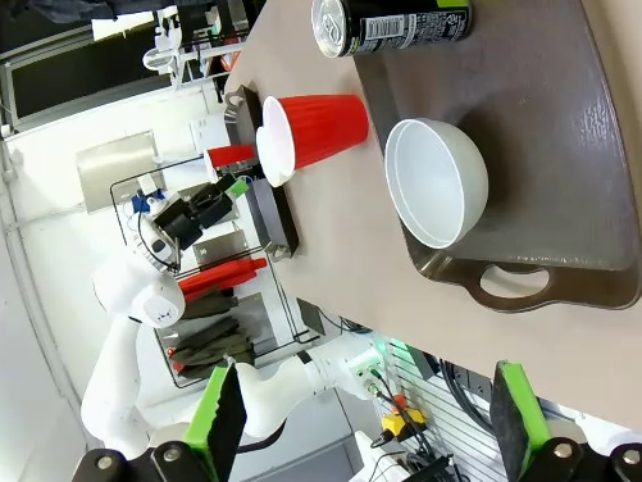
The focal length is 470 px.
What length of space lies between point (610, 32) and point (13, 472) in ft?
11.510

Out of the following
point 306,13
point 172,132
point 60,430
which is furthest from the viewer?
point 172,132

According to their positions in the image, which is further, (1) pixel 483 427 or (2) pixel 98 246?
(2) pixel 98 246

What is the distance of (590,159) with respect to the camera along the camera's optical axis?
0.273 metres

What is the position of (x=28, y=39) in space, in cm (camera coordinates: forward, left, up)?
(371.5, 296.7, 200.0)

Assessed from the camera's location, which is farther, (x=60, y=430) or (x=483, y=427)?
(x=60, y=430)

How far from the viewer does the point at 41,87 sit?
381.6 centimetres

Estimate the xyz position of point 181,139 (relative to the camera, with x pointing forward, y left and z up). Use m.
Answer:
(4.256, 1.345, 0.968)

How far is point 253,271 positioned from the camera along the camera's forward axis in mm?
4389

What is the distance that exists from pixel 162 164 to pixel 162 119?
43.5cm

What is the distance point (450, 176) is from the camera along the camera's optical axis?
1.361 ft

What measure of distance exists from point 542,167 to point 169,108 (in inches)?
173.29

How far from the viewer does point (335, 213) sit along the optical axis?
744mm

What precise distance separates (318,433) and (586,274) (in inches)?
202.38

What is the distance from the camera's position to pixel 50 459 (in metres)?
2.930

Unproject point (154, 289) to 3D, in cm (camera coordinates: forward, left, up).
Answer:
(78.6, 29.6, -8.4)

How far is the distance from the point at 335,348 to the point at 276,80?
662mm

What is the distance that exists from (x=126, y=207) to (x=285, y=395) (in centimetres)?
357.6

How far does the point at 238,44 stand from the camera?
2971mm

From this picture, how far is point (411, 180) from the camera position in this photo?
43.0cm

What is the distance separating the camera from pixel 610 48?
0.751 ft

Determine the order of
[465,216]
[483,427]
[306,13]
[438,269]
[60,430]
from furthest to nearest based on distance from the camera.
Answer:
[60,430] > [483,427] > [306,13] > [438,269] > [465,216]

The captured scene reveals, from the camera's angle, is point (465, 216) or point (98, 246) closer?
point (465, 216)
